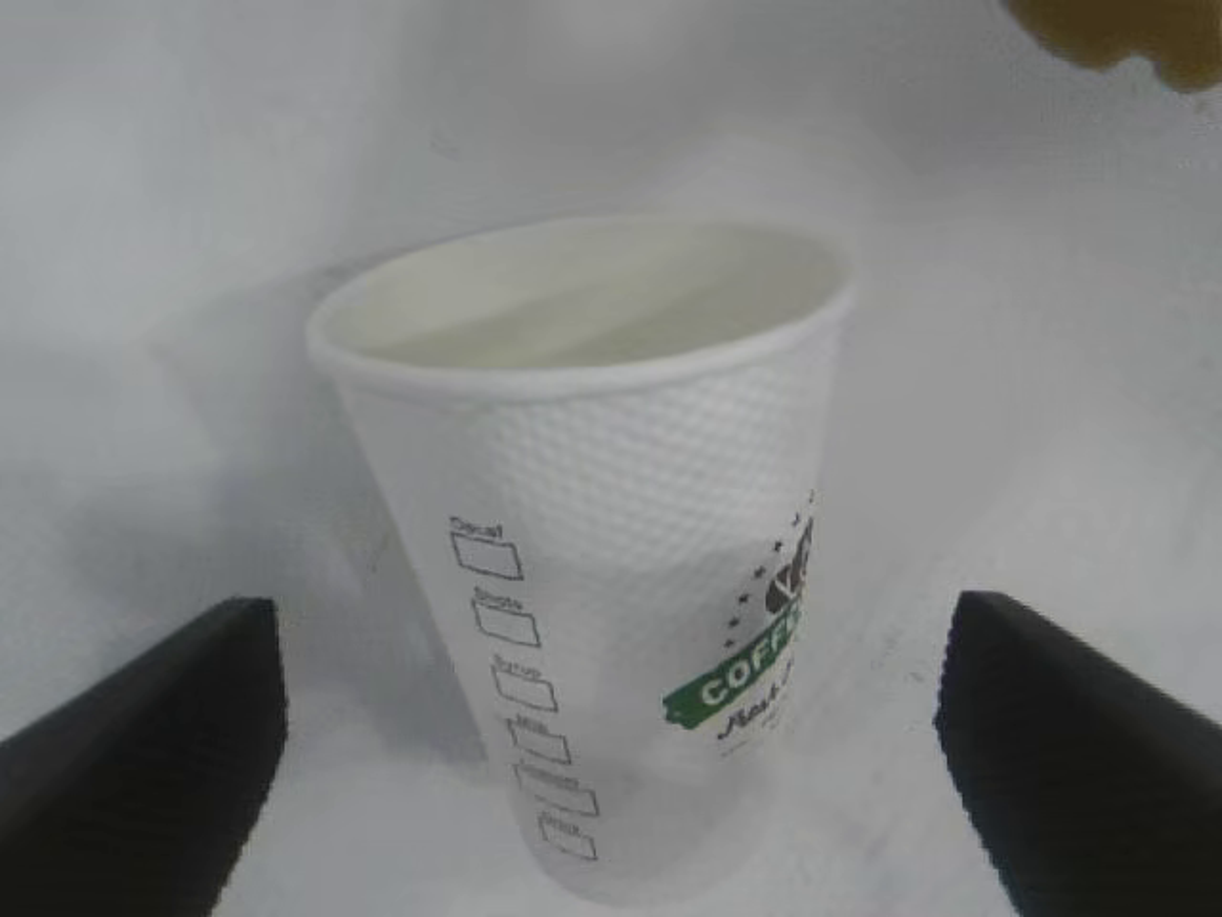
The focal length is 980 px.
<question>Guess the length of the cup. (Unit: centimetres) A rough figure will do.</question>
<answer>11 cm.</answer>
<question>check: width of the cup < 20 cm? Yes or no?</question>
<answer>Yes.</answer>
<question>What is the distance between the camera and the cup, in centimetres? A rough figure will do.</question>
<answer>14 cm.</answer>
